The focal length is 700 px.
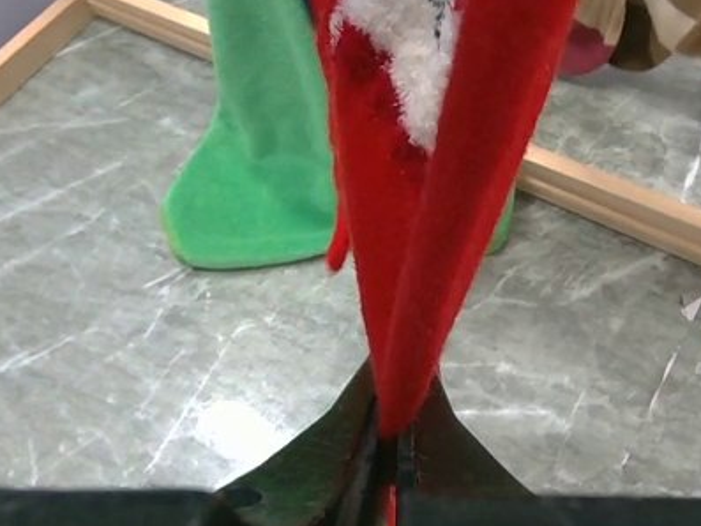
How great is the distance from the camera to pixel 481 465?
8.5 cm

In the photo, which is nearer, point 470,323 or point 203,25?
point 470,323

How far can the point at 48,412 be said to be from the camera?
0.398 meters

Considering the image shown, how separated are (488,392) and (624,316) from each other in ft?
0.323

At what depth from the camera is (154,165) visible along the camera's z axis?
48.9cm

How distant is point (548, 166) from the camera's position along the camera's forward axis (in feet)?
1.382

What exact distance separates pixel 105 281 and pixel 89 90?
16.7 cm

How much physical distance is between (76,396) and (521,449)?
249 mm

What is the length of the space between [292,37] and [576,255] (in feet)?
0.708

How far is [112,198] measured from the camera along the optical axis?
0.476 m

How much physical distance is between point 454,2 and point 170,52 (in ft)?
1.618

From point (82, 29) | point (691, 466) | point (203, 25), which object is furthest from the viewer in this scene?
point (82, 29)

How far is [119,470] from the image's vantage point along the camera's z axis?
14.87 inches

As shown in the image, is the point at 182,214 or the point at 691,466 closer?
the point at 691,466

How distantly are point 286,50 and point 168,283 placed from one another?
0.161m

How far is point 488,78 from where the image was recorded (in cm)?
6.9

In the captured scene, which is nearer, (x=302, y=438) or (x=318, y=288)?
(x=302, y=438)

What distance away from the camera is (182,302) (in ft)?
1.411

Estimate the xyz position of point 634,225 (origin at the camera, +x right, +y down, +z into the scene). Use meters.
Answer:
(0.177, -0.024, 0.419)

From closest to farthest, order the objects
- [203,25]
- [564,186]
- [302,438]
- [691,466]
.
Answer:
[302,438]
[691,466]
[564,186]
[203,25]

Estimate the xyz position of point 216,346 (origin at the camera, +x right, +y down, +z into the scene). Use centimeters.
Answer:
(-7.7, 4.9, 41.2)

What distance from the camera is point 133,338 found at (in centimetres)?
41.9

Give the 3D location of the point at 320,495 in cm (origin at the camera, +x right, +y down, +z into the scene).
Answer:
(-0.3, 2.5, 7.6)
